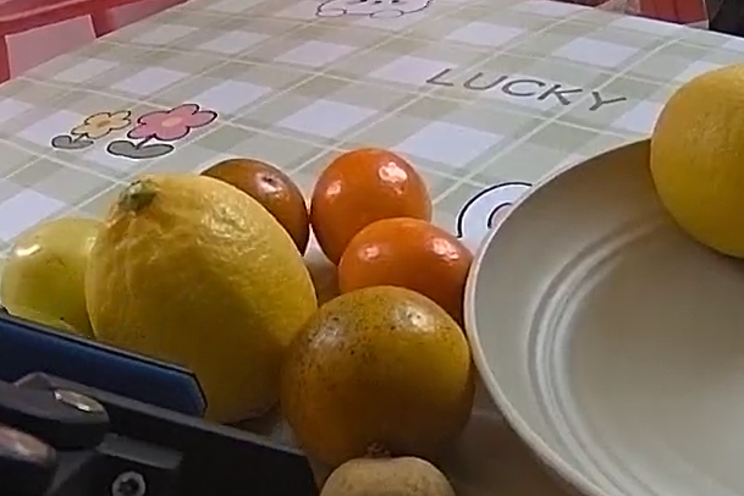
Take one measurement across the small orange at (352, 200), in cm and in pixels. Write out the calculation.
True size ≈ 3.4 cm
Edges: (310, 220), (416, 172)
Apparent size = √((416 - 310)² + (220 - 172)²) = 116 px
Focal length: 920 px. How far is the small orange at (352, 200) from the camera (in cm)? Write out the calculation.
Distance = focal length × true size / apparent size = 920 × 3.4 / 116 = 27.0 cm
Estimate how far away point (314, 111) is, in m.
0.39
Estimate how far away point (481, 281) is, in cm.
22.3
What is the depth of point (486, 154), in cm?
33.6
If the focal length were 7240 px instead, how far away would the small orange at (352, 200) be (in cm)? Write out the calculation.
Distance = focal length × true size / apparent size = 7240 × 3.4 / 116 = 212.2 cm
